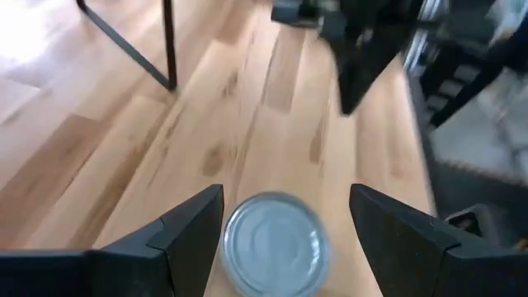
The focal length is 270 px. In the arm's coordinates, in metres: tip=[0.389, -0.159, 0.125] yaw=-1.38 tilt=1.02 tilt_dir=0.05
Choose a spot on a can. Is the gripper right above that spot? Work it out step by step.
Can: pixel (276, 242)
Spot straight below the gripper: (247, 265)
Gap right in the image ~ 0.022 m
Gap up in the image ~ 0.017 m
Image right, in the arm's axes = (cos(yaw), sin(yaw)) = (cos(-1.38), sin(-1.38)) = (0.190, -0.982)
Image up, in the arm's axes = (-sin(yaw), cos(yaw)) = (0.982, 0.190)
Move = gap right * image right + gap up * image up = 0.022 * (0.190, -0.982) + 0.017 * (0.982, 0.190) = (0.021, -0.018) m
New position = tip + move = (0.389, -0.159) + (0.021, -0.018) = (0.410, -0.177) m
Distance to move = sqrt(0.021**2 + (-0.018)**2) = 0.028 m
Lined up (within 0.02 m)? 0.028 >= 0.02, so no
